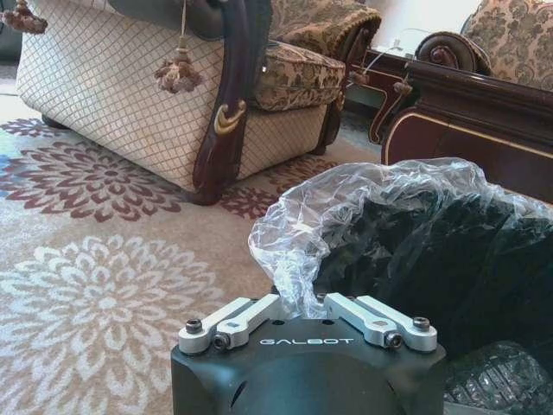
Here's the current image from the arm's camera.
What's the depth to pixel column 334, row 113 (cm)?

157.5 centimeters

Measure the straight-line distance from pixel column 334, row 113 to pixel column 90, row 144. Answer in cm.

103.1 centimeters

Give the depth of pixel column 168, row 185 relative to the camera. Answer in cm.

109.0 centimeters

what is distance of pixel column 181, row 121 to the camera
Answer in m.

0.912 meters

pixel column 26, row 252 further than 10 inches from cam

yep

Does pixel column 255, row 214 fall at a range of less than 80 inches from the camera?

yep

